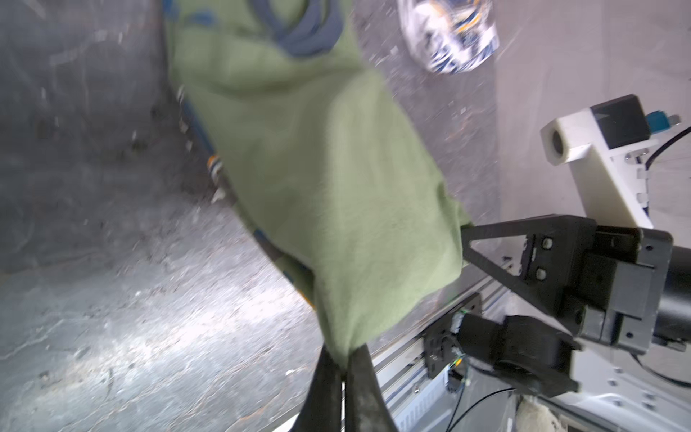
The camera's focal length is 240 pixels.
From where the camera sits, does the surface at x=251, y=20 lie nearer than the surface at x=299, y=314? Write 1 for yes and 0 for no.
1

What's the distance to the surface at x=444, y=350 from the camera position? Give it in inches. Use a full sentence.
Along the camera's viewing axis, the surface at x=444, y=350 is 15.1 inches out.

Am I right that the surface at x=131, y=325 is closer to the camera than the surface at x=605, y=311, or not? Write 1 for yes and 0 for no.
0

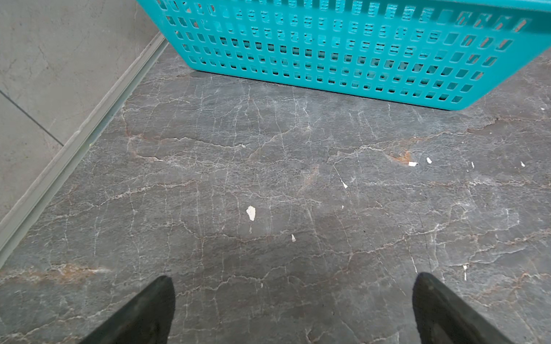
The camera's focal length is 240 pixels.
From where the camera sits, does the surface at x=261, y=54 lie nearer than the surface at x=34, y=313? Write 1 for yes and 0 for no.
0

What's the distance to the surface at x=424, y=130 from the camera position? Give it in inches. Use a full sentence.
Along the camera's viewing axis, the surface at x=424, y=130 is 7.9 inches out.

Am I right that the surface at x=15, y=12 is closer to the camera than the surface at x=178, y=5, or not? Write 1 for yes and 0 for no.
0

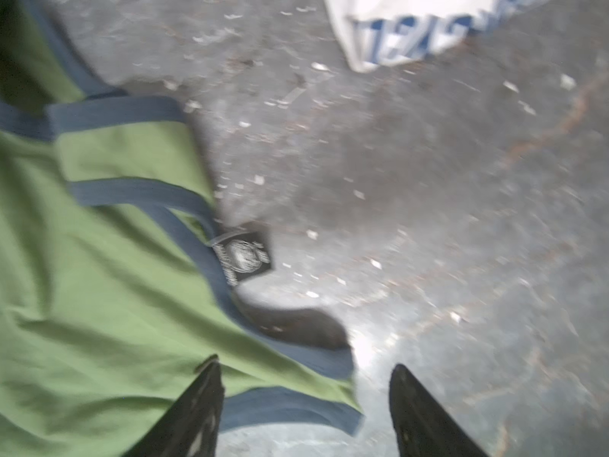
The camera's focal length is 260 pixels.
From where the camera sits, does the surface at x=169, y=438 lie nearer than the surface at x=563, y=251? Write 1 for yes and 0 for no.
1

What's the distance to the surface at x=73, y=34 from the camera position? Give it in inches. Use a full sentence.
Along the camera's viewing axis, the surface at x=73, y=34 is 8.3 inches out.

